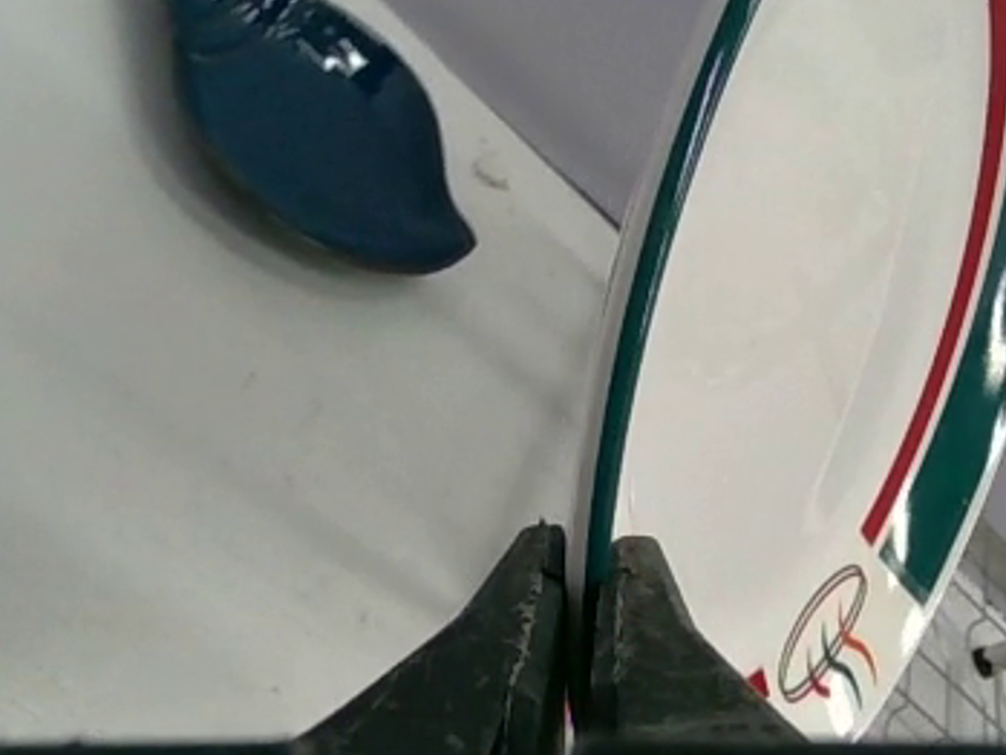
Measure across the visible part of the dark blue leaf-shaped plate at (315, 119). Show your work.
True size ≈ 17.4 cm
Edge pixels: (168, 7), (474, 242)
Size in pixels = √((474 − 168)² + (242 − 7)²) = 386 px
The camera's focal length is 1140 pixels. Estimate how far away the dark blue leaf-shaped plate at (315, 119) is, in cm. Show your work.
Depth = focal length × true size / size in pixels = 1140 × 17.4 / 386 = 51.4 cm
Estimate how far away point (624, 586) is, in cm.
12.0
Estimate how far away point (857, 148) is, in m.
0.20
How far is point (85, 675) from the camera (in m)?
0.38
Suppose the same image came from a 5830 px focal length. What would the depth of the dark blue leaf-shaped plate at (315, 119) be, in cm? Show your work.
Depth = focal length × true size / size in pixels = 5830 × 17.4 / 386 = 262.8 cm
